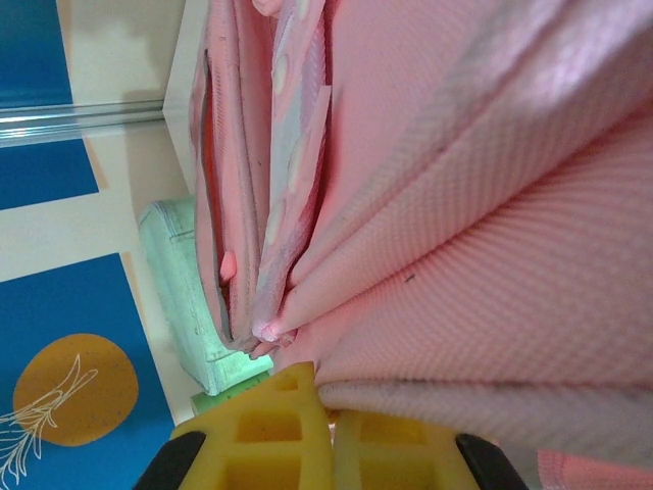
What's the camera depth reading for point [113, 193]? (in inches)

26.7 inches.

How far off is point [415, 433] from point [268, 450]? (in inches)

1.0 inches.

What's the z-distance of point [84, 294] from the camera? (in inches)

24.8 inches.

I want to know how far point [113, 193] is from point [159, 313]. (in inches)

8.6 inches.

